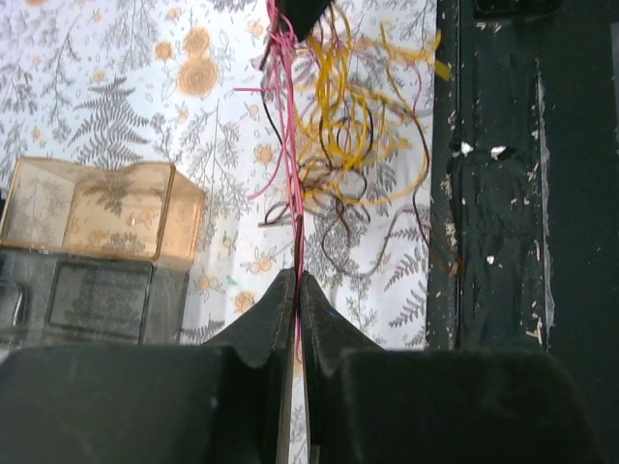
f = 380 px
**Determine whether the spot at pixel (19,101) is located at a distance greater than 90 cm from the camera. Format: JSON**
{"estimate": false}

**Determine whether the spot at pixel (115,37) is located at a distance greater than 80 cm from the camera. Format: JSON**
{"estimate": false}

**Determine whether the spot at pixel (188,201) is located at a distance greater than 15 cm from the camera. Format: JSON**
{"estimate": true}

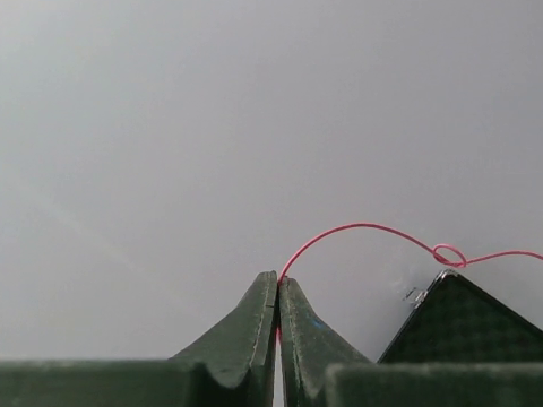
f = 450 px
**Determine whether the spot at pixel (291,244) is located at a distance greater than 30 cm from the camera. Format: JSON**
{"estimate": true}

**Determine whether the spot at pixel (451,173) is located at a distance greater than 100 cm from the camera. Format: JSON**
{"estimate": false}

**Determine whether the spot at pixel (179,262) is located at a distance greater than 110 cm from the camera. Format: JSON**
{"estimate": false}

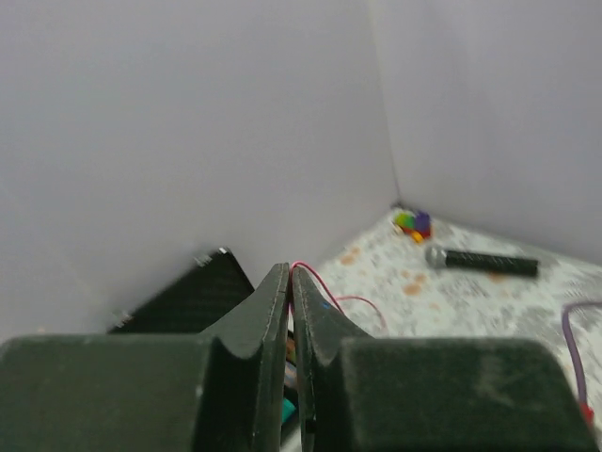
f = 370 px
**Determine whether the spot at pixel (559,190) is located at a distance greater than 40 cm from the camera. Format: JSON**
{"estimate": true}

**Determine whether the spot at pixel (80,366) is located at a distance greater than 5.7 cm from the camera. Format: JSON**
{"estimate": false}

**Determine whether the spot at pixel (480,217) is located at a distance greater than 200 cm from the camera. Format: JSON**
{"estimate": false}

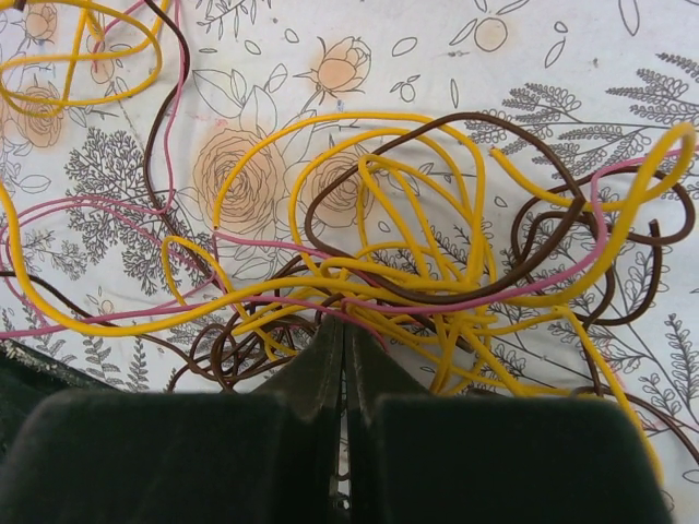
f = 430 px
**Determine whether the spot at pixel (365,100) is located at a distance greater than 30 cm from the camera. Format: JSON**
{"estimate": false}

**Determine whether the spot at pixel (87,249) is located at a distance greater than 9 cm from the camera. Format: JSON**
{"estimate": true}

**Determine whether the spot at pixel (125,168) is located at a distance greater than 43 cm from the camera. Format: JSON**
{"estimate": false}

